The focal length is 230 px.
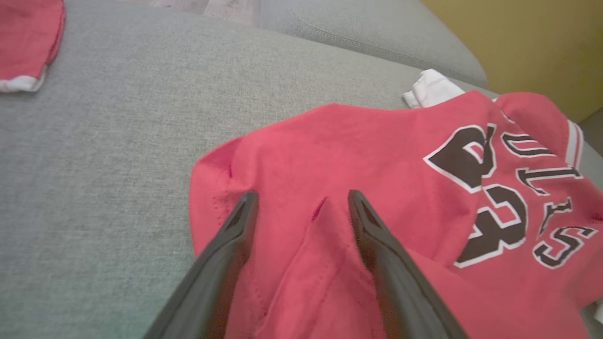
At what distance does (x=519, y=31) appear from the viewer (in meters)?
0.55

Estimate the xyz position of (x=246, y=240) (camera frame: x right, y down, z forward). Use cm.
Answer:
(-2.0, 2.2, 8.3)

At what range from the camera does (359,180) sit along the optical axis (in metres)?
0.12

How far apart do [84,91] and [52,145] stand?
4.4cm

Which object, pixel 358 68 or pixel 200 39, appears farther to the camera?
pixel 358 68

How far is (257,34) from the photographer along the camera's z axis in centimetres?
25.1

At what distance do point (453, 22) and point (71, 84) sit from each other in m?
1.01

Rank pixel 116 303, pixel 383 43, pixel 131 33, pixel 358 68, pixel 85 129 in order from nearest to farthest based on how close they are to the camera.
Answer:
pixel 116 303
pixel 85 129
pixel 131 33
pixel 358 68
pixel 383 43

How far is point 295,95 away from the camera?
18.7cm

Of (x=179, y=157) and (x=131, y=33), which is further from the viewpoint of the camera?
(x=131, y=33)

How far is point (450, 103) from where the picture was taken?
0.529 feet

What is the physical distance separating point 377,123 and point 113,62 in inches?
7.29

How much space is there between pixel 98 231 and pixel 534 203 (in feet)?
0.84

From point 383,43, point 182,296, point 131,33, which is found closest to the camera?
point 182,296

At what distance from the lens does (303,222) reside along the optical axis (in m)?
0.11

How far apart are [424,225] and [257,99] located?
138 millimetres

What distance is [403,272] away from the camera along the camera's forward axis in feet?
0.22

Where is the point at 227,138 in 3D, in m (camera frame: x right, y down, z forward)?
(-0.046, -0.026, 0.142)

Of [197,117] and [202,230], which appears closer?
[202,230]

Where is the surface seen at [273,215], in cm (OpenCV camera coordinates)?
(-1.3, 1.6, 10.7)

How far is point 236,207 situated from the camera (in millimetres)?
91

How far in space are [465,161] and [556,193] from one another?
0.353 feet

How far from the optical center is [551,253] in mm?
141
